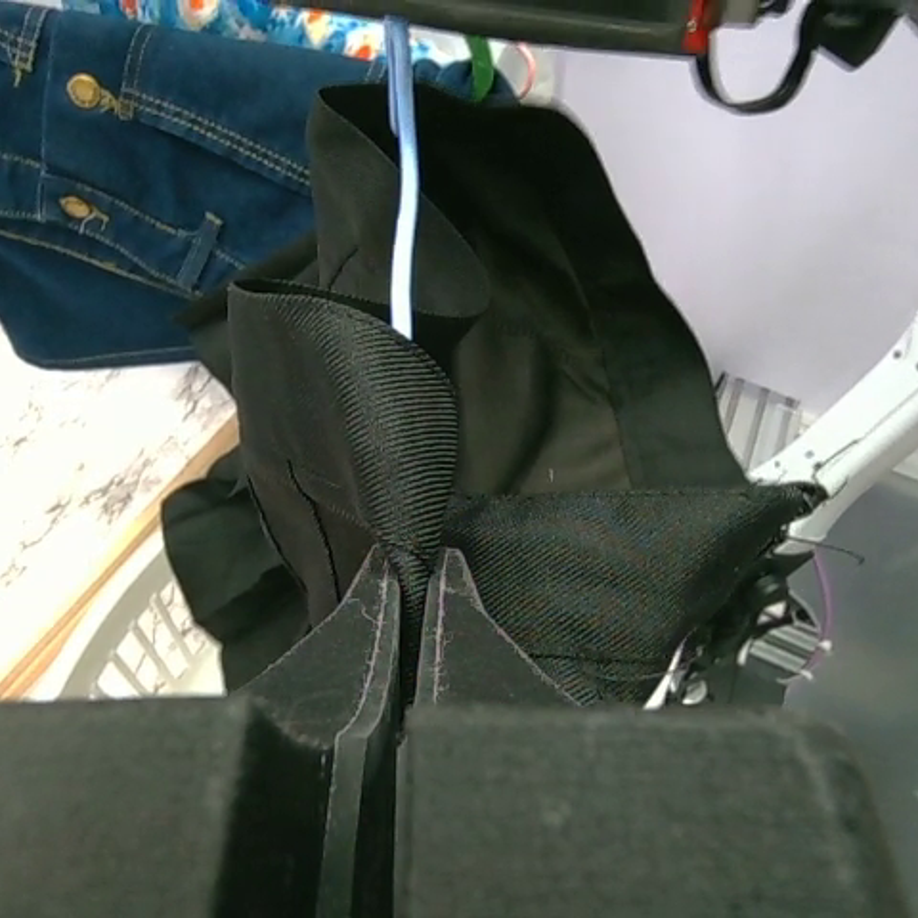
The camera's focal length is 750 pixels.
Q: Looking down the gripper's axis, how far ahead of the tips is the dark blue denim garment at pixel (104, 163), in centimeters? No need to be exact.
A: 35 cm
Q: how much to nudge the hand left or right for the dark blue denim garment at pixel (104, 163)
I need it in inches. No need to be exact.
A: left by 8 in
